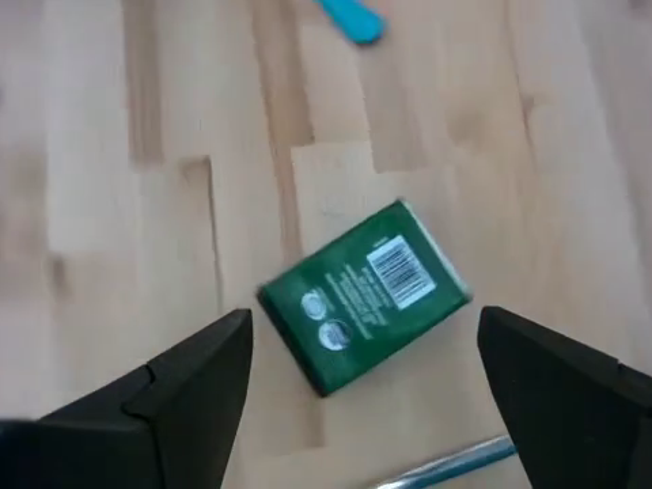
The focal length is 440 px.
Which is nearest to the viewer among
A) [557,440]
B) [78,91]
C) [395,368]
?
[557,440]

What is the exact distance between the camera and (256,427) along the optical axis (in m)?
0.213

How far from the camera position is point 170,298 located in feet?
0.738

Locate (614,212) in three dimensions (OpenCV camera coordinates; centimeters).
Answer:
(15.6, -1.7, 23.6)

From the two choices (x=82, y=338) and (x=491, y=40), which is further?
(x=491, y=40)

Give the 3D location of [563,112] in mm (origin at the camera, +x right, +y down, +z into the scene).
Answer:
(133, -74, 246)

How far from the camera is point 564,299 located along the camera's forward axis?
0.227 metres

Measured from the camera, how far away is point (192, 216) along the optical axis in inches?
9.17

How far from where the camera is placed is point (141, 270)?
0.745 ft

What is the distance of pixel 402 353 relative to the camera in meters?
0.221

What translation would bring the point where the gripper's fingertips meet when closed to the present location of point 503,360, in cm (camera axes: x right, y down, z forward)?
(2.8, 0.5, -1.5)

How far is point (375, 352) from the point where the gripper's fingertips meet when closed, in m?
0.088

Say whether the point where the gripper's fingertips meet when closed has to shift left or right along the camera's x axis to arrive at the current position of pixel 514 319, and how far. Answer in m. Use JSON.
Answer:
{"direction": "right", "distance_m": 0.031}

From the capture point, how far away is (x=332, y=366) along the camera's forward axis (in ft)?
0.621

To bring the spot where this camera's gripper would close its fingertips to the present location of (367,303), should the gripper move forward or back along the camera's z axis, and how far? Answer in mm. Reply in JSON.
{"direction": "forward", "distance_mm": 87}

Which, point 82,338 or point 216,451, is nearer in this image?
point 216,451

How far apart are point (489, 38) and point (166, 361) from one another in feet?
0.842

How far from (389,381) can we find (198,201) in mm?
135

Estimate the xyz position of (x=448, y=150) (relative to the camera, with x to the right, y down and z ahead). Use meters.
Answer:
(0.067, -0.052, 0.241)

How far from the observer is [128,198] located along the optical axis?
0.769 ft

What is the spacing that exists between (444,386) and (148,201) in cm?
18.1

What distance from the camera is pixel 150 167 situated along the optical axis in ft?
0.780

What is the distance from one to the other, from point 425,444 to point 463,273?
0.087m

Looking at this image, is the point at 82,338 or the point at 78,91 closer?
the point at 82,338

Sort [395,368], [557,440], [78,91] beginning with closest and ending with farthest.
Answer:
[557,440], [395,368], [78,91]

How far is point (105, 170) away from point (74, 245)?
1.69 inches

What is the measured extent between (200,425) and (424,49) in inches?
9.48
